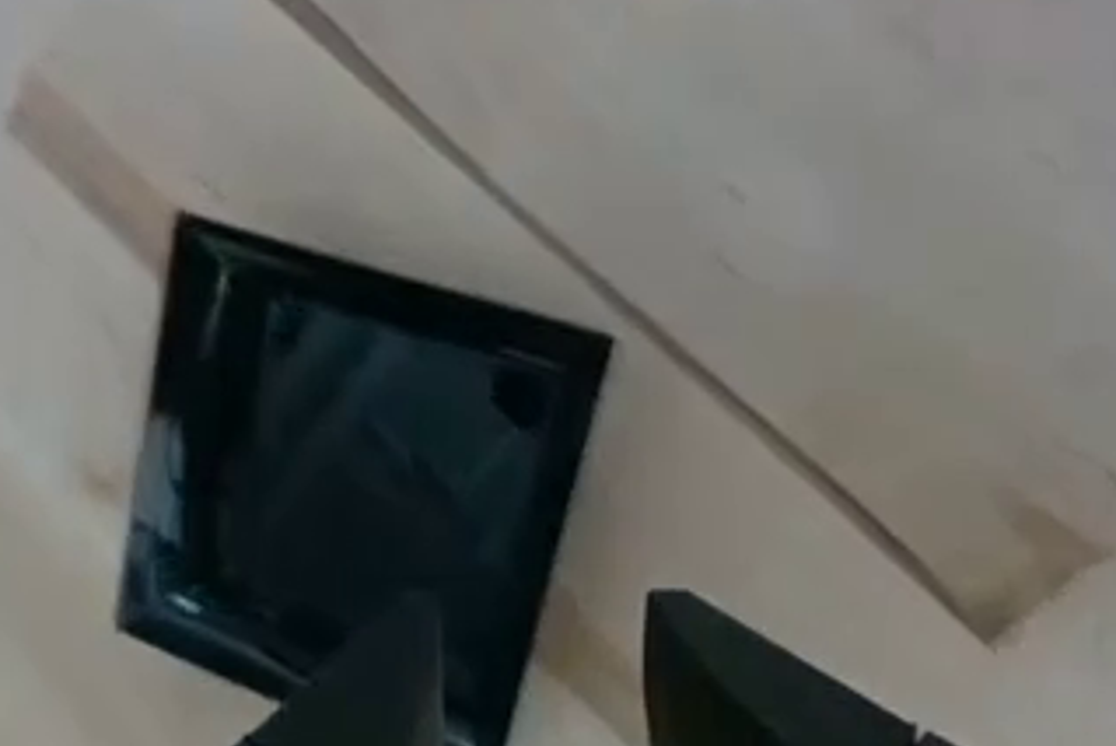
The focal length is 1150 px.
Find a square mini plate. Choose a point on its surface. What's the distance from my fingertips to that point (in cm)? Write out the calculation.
Where the fingertips would meet: at (570, 656), depth: about 10.9 cm
Square mini plate: at (362, 502), depth: about 15.9 cm
Ahead = object depth - fingertip depth = 15.9 - 10.9 = 5.0 cm
Right of the fingertips: about -2.4 cm
Down from the fingertips: about -1.3 cm
Distance = sqrt(ahead^2 + right^2 + down^2) = sqrt(5.0^2 + (-2.4)^2 + (-1.3)^2) = 5.7 cm
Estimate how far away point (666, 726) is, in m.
0.10
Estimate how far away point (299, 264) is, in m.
0.15
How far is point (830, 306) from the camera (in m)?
0.13
